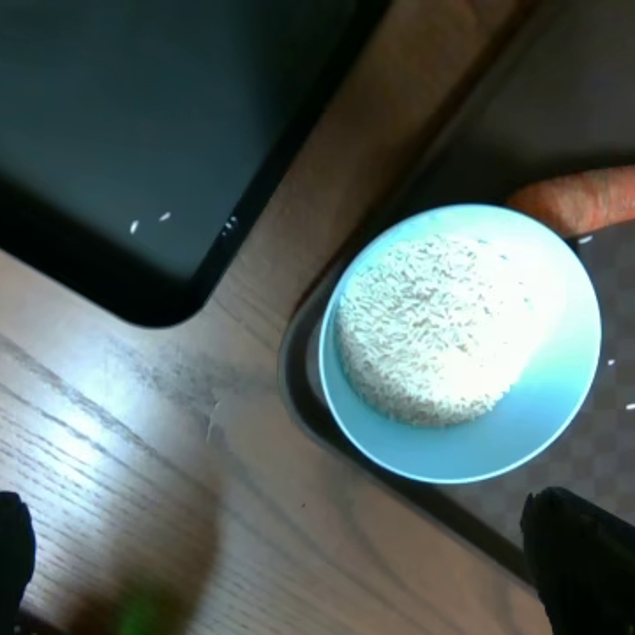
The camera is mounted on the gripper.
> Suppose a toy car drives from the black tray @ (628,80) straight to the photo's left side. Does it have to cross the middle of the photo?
yes
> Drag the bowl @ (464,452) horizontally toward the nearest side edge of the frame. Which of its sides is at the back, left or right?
left
